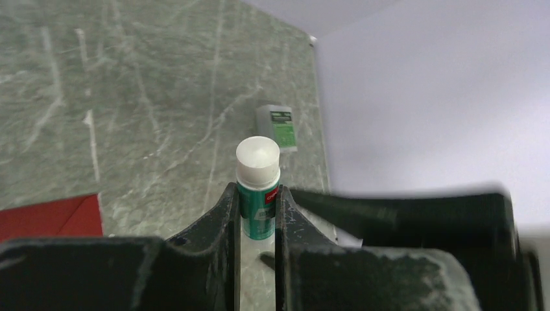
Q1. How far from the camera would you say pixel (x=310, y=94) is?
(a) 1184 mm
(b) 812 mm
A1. (b) 812 mm

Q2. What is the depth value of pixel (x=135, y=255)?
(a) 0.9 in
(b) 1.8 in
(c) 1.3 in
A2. (c) 1.3 in

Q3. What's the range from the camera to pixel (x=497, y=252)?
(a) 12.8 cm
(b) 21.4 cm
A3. (a) 12.8 cm

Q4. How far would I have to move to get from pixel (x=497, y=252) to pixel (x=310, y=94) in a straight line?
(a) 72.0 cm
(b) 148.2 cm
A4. (a) 72.0 cm

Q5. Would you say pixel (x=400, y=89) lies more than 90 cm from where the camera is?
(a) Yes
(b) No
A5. (b) No

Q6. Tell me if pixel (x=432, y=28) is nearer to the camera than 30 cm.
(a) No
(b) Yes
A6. (a) No

